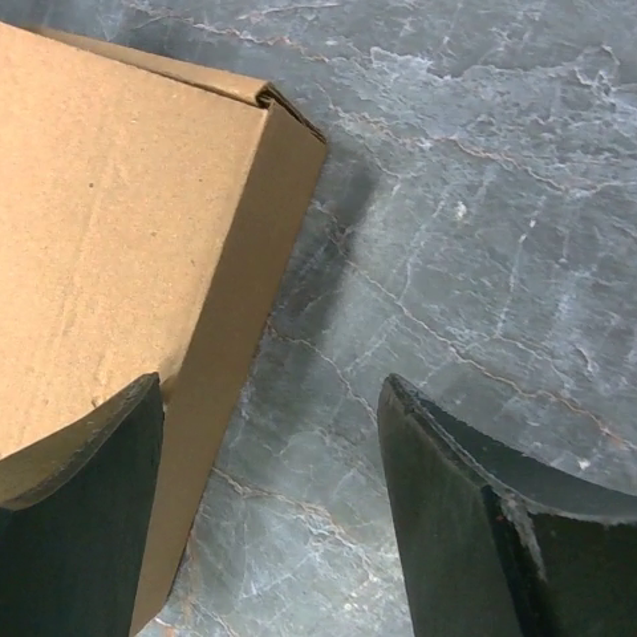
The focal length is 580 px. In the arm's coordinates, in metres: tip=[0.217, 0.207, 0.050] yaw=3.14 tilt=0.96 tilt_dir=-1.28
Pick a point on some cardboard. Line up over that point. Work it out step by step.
Cardboard: pixel (23, 195)
Spot straight below the gripper: (322, 372)
Error right in the picture ~ -0.067 m
Error up in the picture ~ 0.052 m
Picture right, in the arm's axes = (cos(yaw), sin(yaw)) = (cos(3.14), sin(3.14)) = (-1.000, 0.002)
Picture up, in the arm's axes = (-sin(yaw), cos(yaw)) = (-0.002, -1.000)
Move = error right * picture right + error up * picture up = -0.067 * (-1.000, 0.002) + 0.052 * (-0.002, -1.000) = (0.067, -0.052) m
New position = tip + move = (0.217, 0.207) + (0.067, -0.052) = (0.284, 0.155) m
Distance to move = sqrt(0.067**2 + (-0.052)**2) = 0.085 m
Already lined up (within 0.02 m)? 0.085 >= 0.02, so no
